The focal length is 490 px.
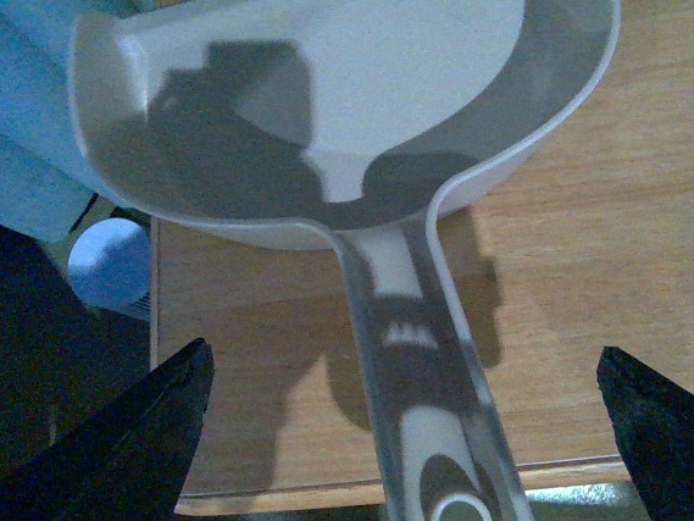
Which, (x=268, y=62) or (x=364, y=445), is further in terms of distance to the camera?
(x=268, y=62)

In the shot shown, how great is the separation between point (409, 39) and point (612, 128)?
0.105 metres

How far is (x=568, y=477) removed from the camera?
0.187 m

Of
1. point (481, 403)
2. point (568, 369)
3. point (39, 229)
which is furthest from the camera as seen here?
point (39, 229)

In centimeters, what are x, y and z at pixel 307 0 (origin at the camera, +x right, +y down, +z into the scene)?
(-2.0, -13.4, 24.9)

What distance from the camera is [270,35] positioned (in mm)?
248

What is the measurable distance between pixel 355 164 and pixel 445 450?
5.60 inches

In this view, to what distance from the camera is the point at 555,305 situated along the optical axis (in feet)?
0.662

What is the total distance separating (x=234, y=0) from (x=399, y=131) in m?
0.115

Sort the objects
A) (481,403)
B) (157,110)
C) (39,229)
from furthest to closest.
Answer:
1. (39,229)
2. (157,110)
3. (481,403)

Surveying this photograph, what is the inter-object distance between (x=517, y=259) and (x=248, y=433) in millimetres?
136

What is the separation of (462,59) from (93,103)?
0.543 feet

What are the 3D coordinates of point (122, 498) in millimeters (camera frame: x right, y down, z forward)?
(-33, 35, 72)

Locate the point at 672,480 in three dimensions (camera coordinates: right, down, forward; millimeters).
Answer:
(55, 37, 80)

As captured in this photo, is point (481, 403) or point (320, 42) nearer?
point (481, 403)

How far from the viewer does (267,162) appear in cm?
23.1

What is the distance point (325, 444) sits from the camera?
199 millimetres

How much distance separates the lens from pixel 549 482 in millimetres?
187

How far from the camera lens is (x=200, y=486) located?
0.201 meters

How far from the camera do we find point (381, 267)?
5.75 inches

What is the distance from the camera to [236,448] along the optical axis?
20.3 centimetres

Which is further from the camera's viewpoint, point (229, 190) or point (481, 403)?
point (229, 190)

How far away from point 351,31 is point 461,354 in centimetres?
18.4
